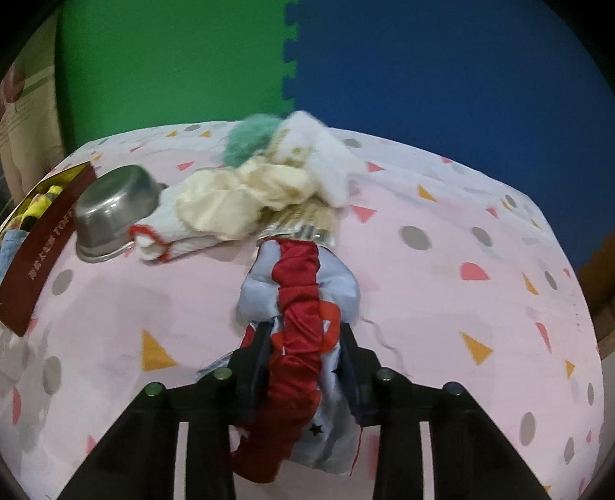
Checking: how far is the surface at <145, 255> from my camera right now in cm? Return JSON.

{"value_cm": 15.3}

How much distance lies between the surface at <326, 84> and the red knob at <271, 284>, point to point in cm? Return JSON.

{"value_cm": null}

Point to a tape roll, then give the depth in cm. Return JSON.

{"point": null, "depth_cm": null}

